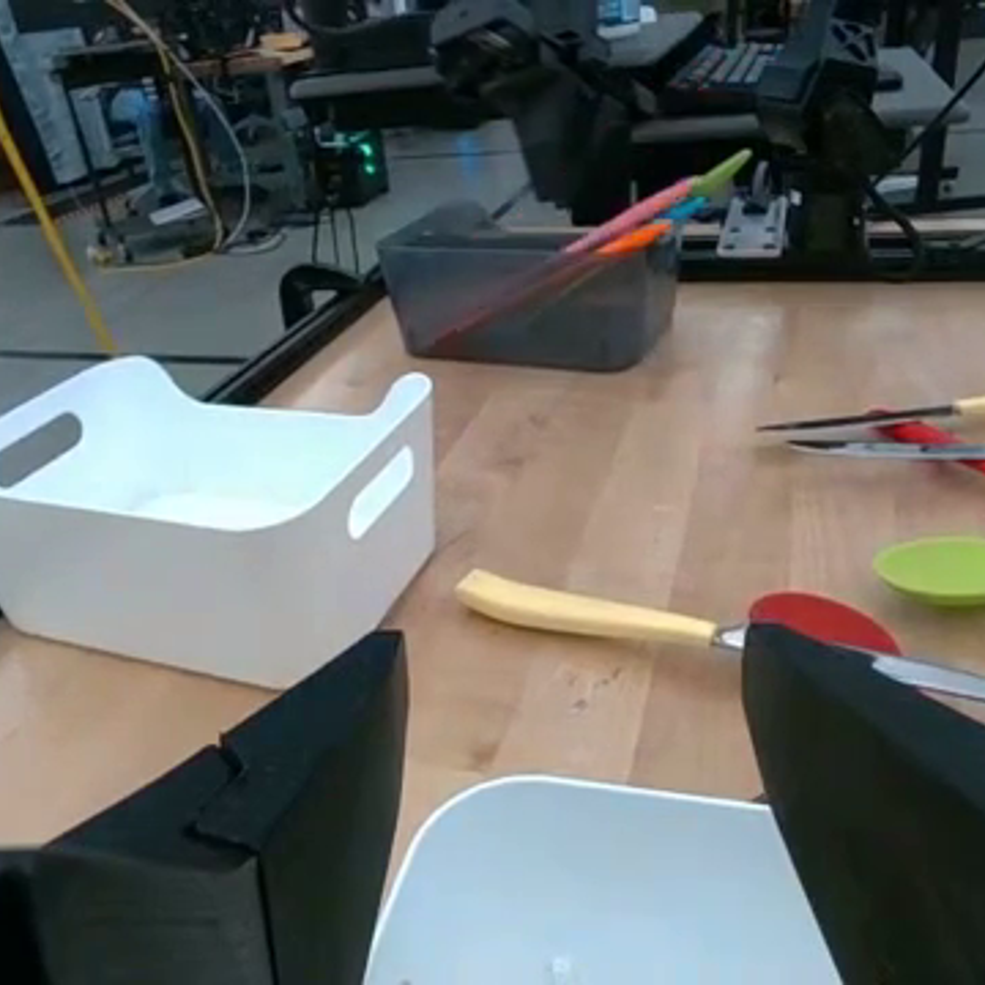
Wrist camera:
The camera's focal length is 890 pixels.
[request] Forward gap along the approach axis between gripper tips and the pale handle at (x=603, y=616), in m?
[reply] Around 0.206 m forward.
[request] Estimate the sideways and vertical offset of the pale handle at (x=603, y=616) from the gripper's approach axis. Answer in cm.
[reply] It's 3.4 cm right and 10.1 cm down in the gripper's frame.
